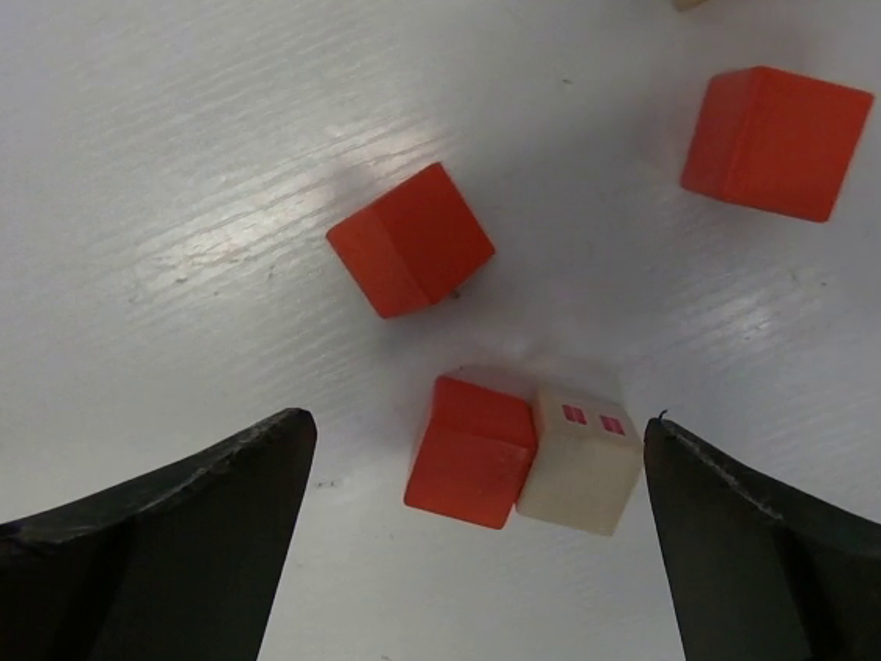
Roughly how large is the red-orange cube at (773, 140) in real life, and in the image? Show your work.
True span ~ 3.7 cm
Edges: (700, 119), (849, 162)
Span in the image = sqrt((849 - 700)**2 + (162 - 119)**2) = 155 px
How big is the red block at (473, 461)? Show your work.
True span ~ 3.7 cm
Edges: (458, 517), (493, 391)
Span in the image = sqrt((493 - 458)**2 + (517 - 391)**2) = 131 px
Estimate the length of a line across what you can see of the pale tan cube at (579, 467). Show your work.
True span ~ 3.9 cm
Edges: (565, 526), (596, 400)
Span in the image = sqrt((596 - 565)**2 + (526 - 400)**2) = 130 px
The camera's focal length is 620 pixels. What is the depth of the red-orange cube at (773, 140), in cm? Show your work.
Depth = focal length * true span / span in the image = 620 * 3.7 / 155 = 14.8 cm
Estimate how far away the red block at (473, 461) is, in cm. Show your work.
Depth = focal length * true span / span in the image = 620 * 3.7 / 131 = 17.5 cm
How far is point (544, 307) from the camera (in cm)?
18.1
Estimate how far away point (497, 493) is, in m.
0.169
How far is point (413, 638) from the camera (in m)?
0.223
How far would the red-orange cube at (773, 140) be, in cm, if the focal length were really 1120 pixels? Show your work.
Depth = focal length * true span / span in the image = 1120 * 3.7 / 155 = 26.7 cm
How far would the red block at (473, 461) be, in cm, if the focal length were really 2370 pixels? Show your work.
Depth = focal length * true span / span in the image = 2370 * 3.7 / 131 = 66.9 cm
